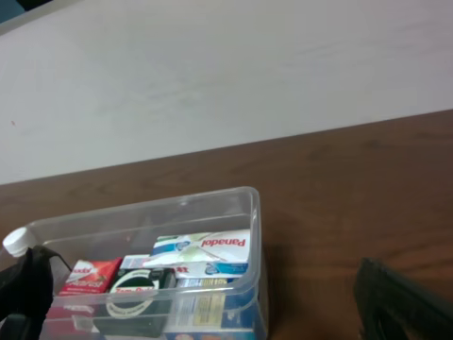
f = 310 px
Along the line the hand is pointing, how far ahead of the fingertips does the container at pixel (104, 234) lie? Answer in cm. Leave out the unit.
25.4
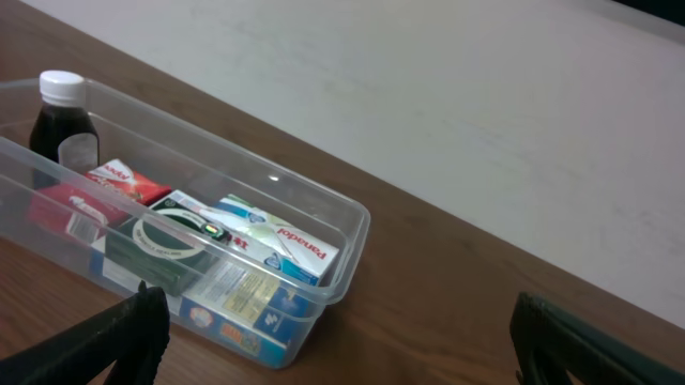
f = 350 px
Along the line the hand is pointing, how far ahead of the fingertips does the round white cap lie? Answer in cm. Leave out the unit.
22.1
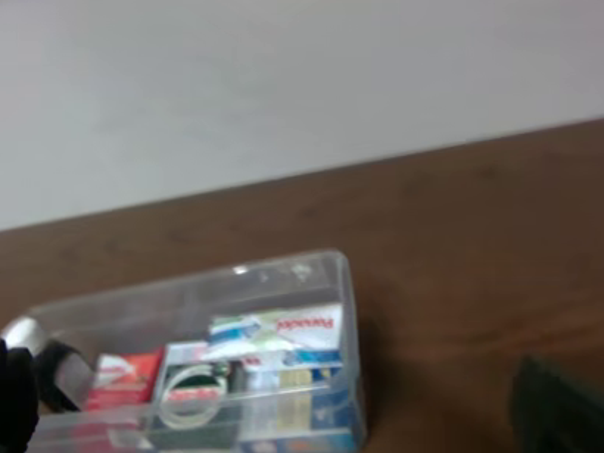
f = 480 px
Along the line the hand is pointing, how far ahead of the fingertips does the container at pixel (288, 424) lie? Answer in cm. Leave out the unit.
17.8
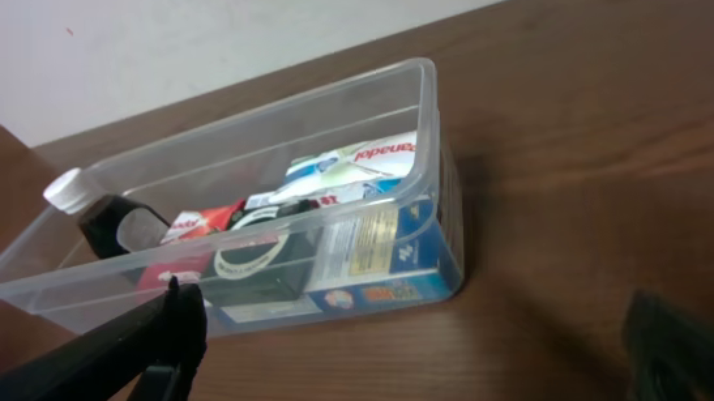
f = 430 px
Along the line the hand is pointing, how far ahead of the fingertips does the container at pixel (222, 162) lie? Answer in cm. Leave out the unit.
25.1
